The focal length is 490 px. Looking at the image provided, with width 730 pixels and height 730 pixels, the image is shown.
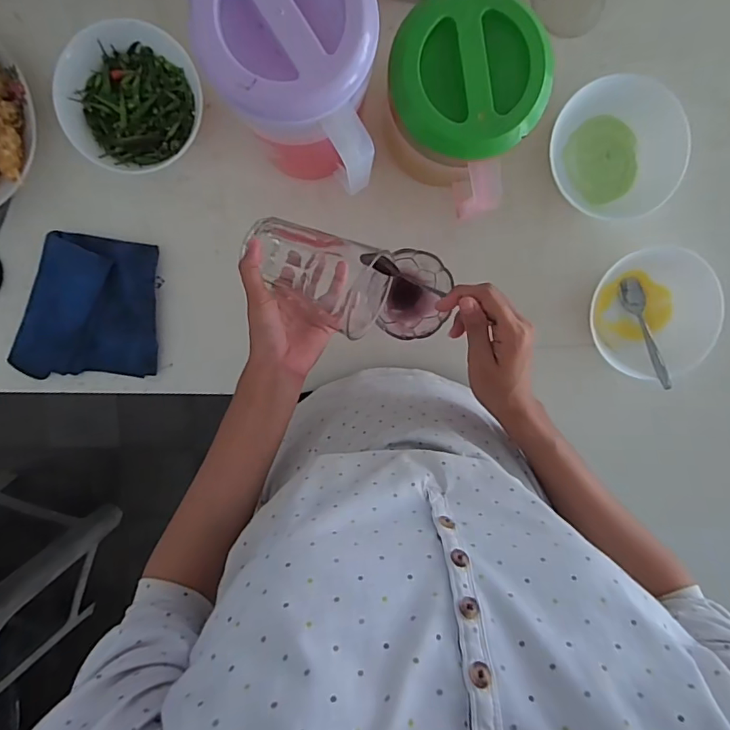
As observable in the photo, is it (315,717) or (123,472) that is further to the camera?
(123,472)

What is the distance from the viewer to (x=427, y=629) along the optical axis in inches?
8.91

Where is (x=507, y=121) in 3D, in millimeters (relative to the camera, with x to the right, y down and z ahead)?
(121, -207, 420)

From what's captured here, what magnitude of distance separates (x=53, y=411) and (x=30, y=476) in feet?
0.662

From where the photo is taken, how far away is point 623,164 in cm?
54.5

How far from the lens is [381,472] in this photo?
33.0cm

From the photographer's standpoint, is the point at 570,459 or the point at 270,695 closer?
the point at 270,695

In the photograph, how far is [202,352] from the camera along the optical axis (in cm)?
58.8

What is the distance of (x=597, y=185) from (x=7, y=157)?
0.622 meters

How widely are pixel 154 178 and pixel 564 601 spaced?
53.5cm

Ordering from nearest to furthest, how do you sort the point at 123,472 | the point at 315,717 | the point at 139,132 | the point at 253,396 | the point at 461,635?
the point at 315,717 < the point at 461,635 < the point at 253,396 < the point at 139,132 < the point at 123,472

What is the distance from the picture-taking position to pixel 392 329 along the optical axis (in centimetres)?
56.0

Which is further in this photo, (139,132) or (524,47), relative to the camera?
(139,132)

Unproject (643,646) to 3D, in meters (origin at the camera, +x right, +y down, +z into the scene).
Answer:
(0.132, 0.134, 0.234)

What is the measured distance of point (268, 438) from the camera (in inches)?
15.72

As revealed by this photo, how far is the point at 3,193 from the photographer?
1.719 feet

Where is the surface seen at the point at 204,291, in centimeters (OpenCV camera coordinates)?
(-18.8, -8.6, 57.8)

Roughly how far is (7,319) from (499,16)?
1.952 feet

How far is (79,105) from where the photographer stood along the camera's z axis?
50.9 centimetres

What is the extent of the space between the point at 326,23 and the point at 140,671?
1.342ft

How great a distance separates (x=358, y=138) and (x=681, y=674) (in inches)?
14.99

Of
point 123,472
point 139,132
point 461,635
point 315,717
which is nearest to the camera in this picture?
point 315,717

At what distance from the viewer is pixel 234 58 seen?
333mm
